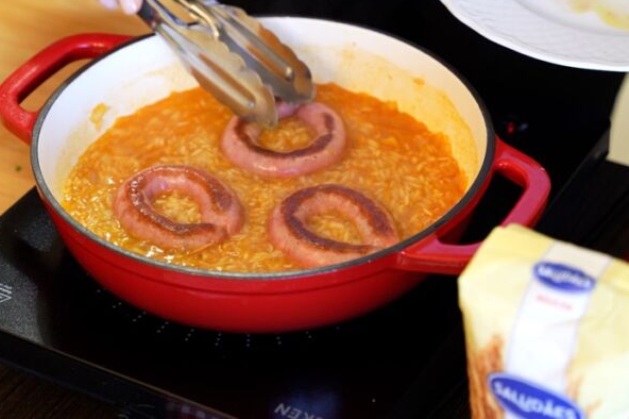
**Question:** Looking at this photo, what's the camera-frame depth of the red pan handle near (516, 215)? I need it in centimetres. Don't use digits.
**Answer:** one hundred ten centimetres

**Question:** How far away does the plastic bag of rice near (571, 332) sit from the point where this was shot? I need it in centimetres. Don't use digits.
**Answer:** eighty-seven centimetres

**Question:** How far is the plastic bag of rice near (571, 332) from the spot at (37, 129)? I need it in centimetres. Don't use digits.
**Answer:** forty-five centimetres

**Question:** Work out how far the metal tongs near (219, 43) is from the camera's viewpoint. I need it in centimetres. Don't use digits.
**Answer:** one hundred twenty-four centimetres

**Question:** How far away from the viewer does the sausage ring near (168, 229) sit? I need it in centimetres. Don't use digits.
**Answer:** one hundred fifteen centimetres

